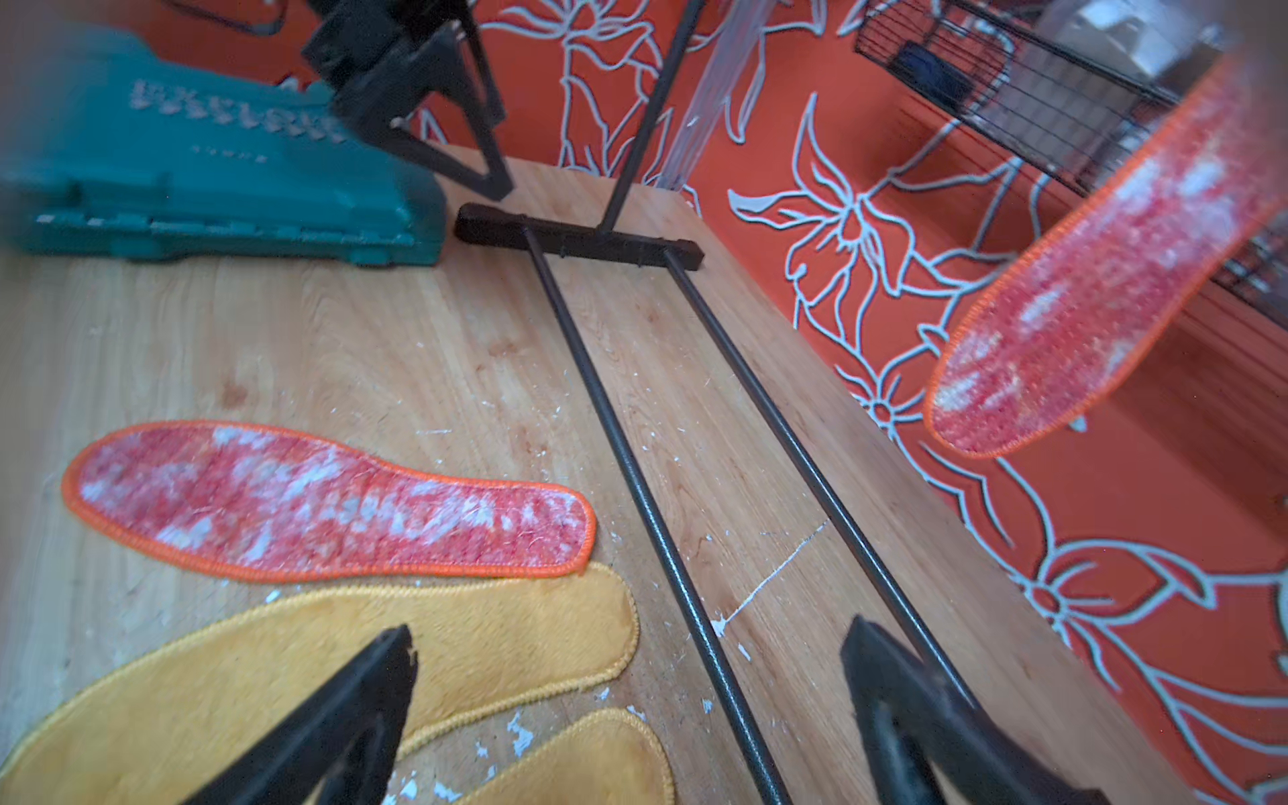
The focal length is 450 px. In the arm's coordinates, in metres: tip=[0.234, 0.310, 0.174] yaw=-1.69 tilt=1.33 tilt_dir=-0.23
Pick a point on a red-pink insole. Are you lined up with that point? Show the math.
Red-pink insole: pixel (235, 501)
Where the gripper would land if lowered vertically: (476, 790)
Offset right in the picture ~ -0.142 m
Offset up in the picture ~ 0.091 m
Picture right, in the arm's axes = (cos(yaw), sin(yaw)) = (cos(-1.69), sin(-1.69)) = (-0.119, -0.993)
Picture up, in the arm's axes = (-sin(yaw), cos(yaw)) = (0.993, -0.119)
Move = offset right * picture right + offset up * picture up = -0.142 * (-0.119, -0.993) + 0.091 * (0.993, -0.119) = (0.107, 0.130) m
Goal = tip + move = (0.234, 0.310) + (0.107, 0.130) = (0.341, 0.440) m
Length of the move = sqrt(0.107**2 + 0.130**2) = 0.168 m
Lined up (within 0.02 m)? 0.168 >= 0.02, so no
